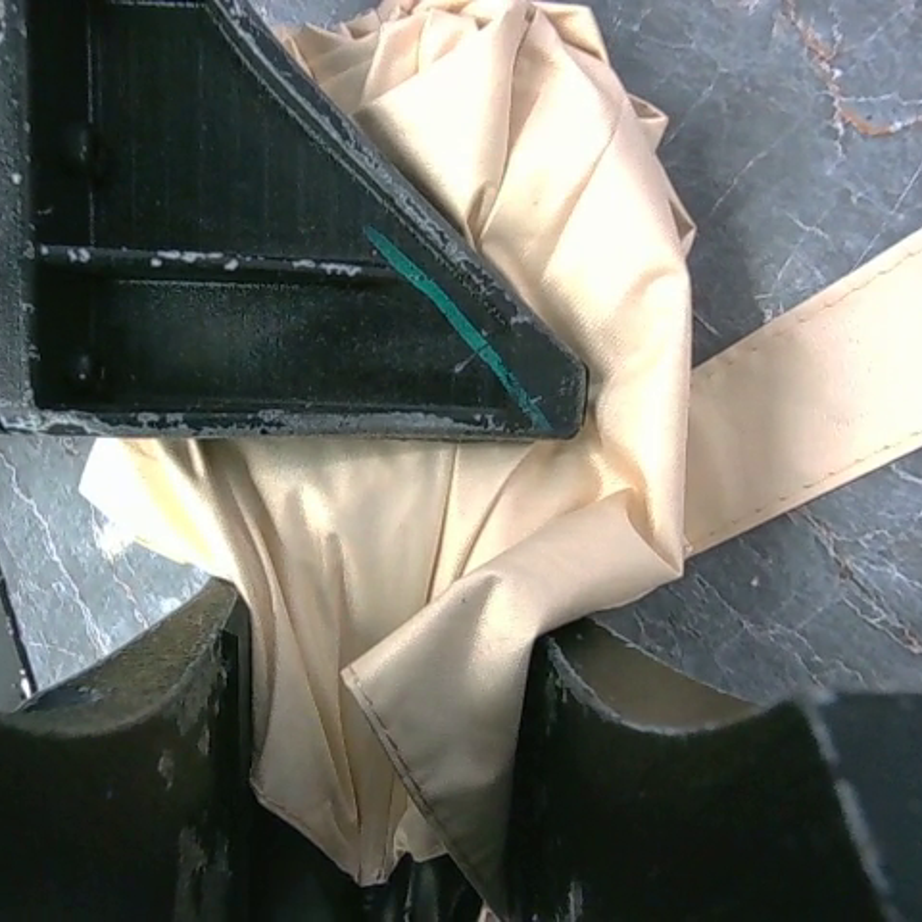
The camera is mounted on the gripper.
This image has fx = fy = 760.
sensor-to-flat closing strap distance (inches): 5
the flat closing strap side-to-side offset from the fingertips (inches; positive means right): +3
